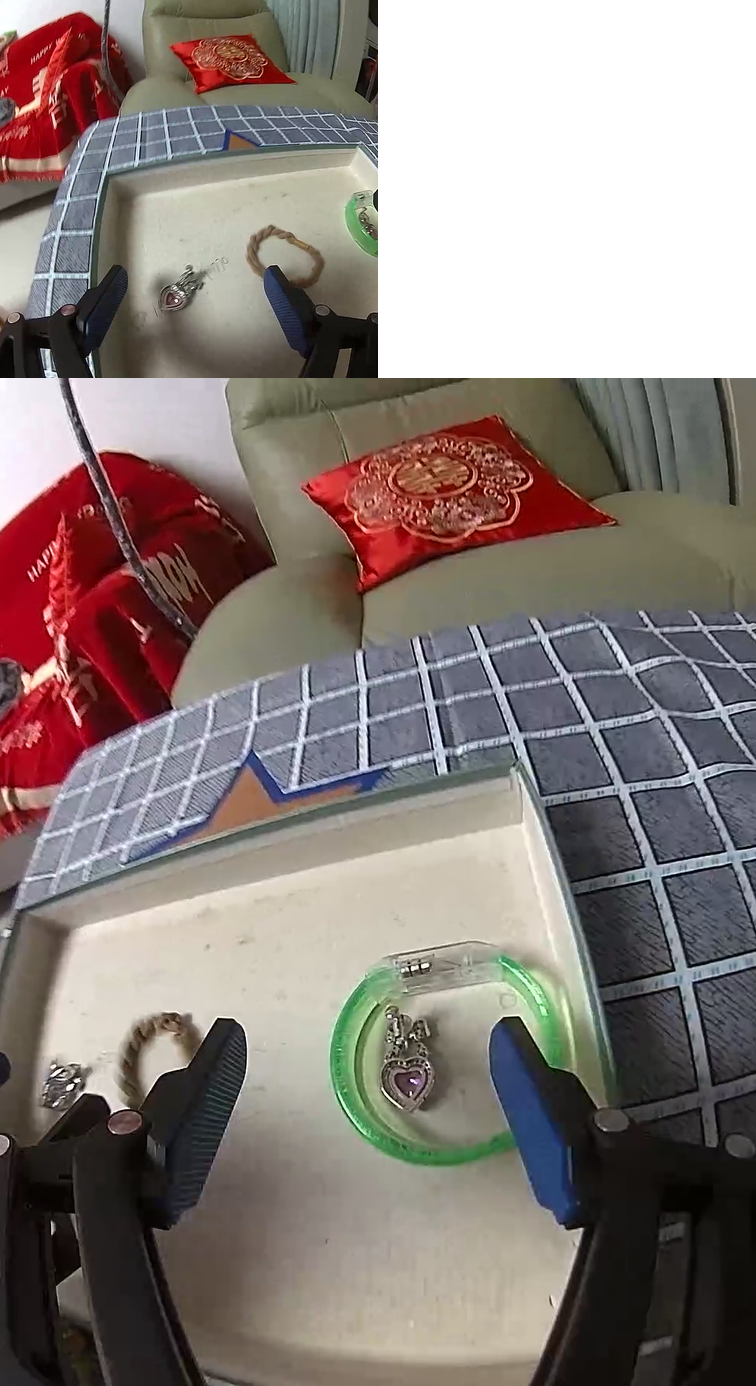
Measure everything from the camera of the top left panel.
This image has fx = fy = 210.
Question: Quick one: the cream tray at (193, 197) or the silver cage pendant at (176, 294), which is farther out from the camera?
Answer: Checking the silver cage pendant at (176, 294) against the cream tray at (193, 197), the farther from the camera turns out to be the cream tray.

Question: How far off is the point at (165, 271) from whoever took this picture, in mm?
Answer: From the viewpoint of this photo, the point at (165, 271) is 140 mm away.

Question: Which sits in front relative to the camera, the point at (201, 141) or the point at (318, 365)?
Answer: Looking at the point at (201, 141) and the point at (318, 365), the camera sits closer to the point at (318, 365).

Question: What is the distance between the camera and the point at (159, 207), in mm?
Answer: The point at (159, 207) lies at roughly 183 mm from the camera.

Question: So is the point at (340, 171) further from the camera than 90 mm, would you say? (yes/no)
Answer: Yes

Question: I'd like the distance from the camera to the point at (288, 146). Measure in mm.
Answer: The point at (288, 146) is at a depth of 190 mm.

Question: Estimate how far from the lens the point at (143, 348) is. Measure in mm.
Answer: The point at (143, 348) is at a depth of 101 mm.

